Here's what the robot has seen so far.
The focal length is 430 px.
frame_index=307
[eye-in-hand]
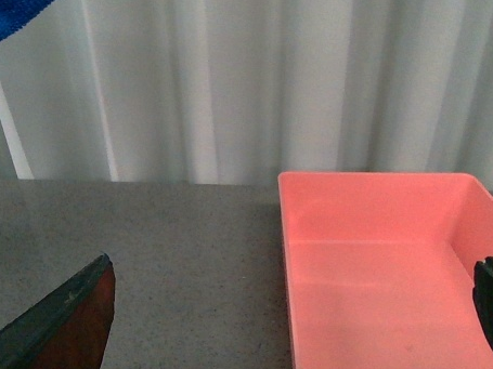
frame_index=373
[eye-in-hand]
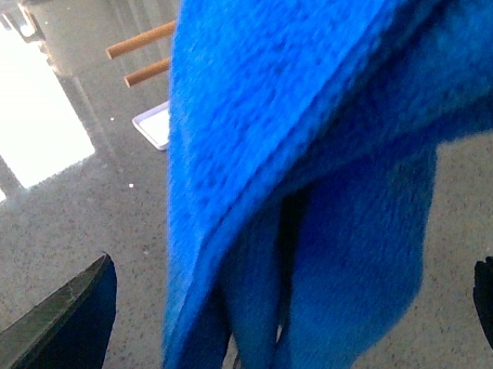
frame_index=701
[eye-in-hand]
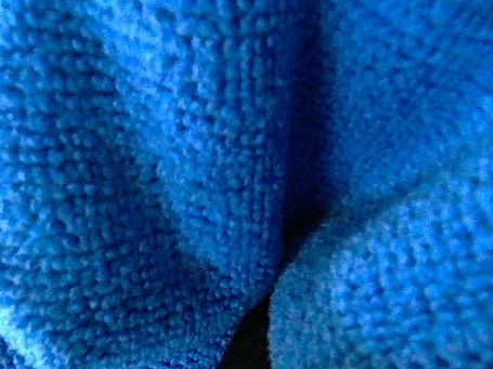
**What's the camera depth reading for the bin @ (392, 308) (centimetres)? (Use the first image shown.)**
47.9

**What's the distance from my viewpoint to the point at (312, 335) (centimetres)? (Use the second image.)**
10.2

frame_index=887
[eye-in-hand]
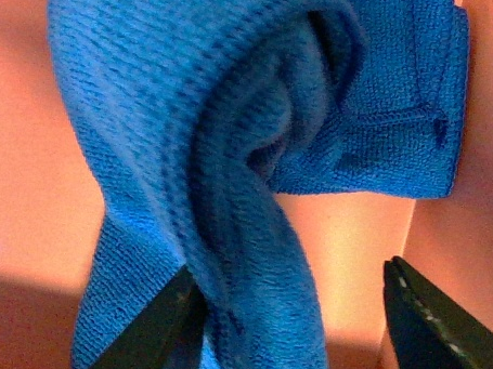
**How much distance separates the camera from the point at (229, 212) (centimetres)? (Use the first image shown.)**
64.8

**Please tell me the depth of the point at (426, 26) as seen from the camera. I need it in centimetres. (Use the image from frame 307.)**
57.2

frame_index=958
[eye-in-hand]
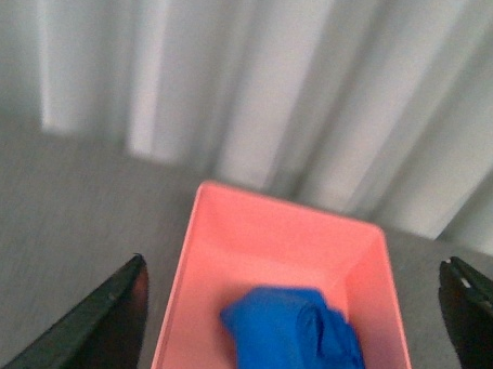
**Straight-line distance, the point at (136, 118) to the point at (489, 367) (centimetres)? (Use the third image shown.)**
5.7

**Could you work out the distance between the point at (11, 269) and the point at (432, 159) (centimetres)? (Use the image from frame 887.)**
17.4

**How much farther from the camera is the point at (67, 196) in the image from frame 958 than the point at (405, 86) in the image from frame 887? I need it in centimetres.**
42.7

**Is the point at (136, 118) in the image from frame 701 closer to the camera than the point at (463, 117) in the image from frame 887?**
yes

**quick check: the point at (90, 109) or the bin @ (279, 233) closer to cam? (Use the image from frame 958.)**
bin @ (279, 233)

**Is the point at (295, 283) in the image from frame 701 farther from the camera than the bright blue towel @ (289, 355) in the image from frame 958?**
no

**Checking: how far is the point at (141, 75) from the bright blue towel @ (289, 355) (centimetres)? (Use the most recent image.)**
42.9

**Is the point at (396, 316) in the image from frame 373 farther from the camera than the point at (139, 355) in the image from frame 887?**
yes

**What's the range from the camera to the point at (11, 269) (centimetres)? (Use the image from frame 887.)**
17.8

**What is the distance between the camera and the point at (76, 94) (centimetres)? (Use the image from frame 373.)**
83.7

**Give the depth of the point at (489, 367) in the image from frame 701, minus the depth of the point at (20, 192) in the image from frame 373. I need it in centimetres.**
-56.0

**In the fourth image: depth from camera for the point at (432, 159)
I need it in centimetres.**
16.4

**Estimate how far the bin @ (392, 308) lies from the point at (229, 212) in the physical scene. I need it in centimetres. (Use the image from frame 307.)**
27.0

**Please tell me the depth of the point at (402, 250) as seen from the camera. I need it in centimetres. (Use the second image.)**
8.8

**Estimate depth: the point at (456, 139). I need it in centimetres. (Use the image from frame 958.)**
61.2

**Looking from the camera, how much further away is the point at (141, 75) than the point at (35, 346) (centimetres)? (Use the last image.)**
55.0

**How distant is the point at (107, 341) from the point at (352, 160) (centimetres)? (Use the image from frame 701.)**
4.5

